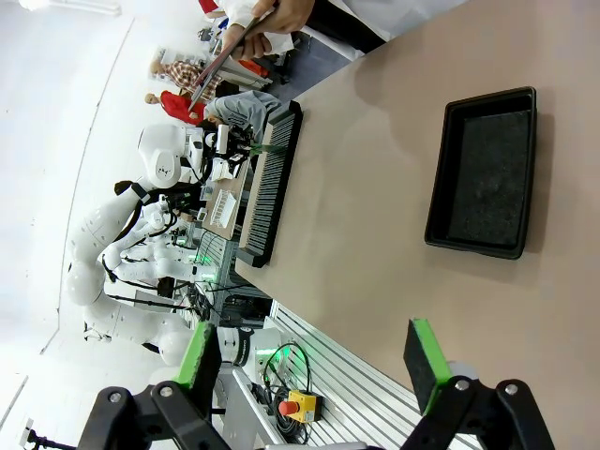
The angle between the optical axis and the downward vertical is 65°.
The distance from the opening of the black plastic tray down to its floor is 2cm.
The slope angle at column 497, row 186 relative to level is 2°.
